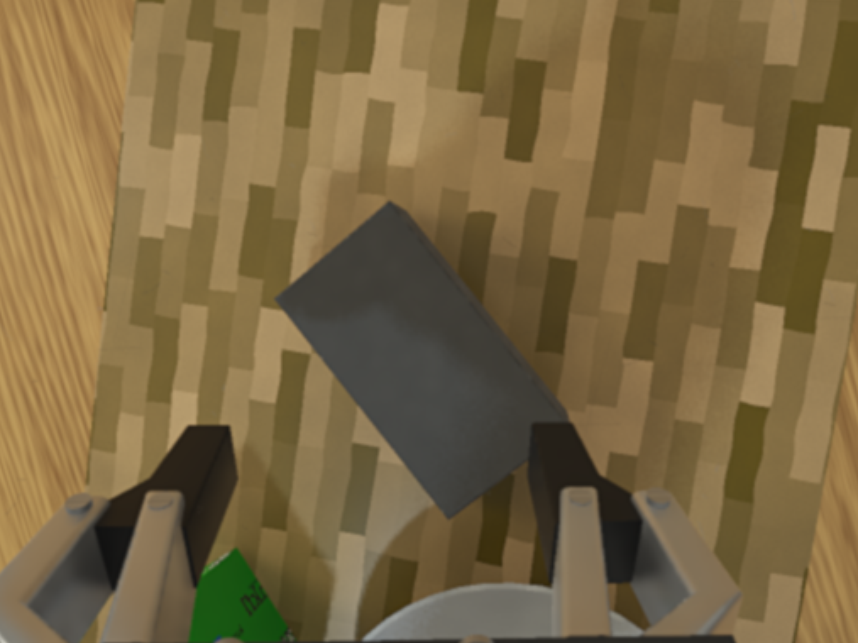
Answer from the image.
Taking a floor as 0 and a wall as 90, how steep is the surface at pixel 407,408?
0°
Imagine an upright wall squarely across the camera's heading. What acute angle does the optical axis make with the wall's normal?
81°
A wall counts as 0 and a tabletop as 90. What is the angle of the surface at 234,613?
0°
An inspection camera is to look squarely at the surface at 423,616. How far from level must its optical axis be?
39°
